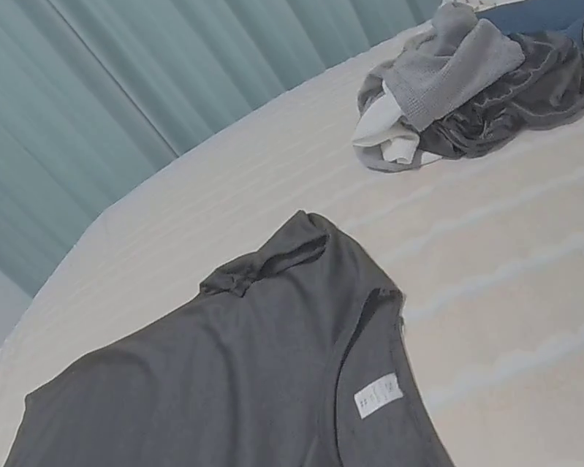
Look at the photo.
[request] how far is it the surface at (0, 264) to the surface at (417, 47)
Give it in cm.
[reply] 283 centimeters
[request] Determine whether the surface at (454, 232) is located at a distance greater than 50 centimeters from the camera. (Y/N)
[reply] N
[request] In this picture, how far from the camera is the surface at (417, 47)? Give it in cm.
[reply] 47 centimeters
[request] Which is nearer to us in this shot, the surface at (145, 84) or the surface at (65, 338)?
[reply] the surface at (65, 338)
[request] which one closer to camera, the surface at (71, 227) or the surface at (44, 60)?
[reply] the surface at (44, 60)
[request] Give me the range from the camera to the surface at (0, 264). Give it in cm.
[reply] 225 centimeters
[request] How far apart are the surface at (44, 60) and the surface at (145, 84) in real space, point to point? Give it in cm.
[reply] 52 centimeters
